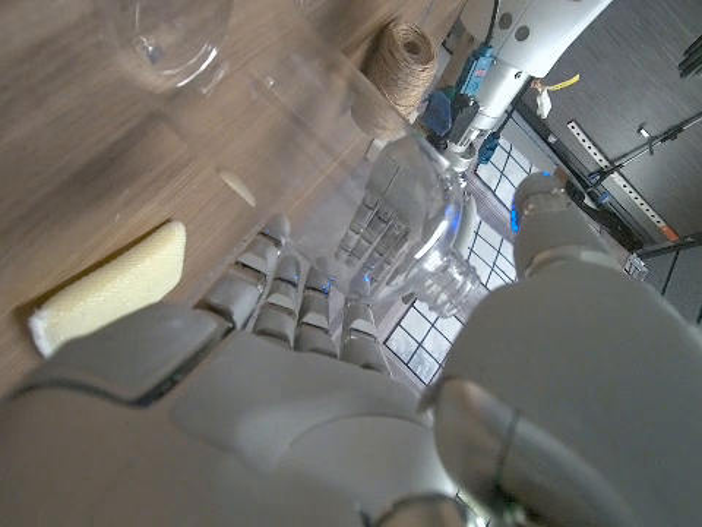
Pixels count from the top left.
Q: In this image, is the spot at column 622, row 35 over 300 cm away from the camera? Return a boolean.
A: false
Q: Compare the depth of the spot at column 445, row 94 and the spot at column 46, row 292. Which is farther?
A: the spot at column 445, row 94
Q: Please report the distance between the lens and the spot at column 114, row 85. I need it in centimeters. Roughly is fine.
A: about 14 cm
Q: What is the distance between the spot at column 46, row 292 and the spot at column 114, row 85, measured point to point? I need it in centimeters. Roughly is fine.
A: about 12 cm
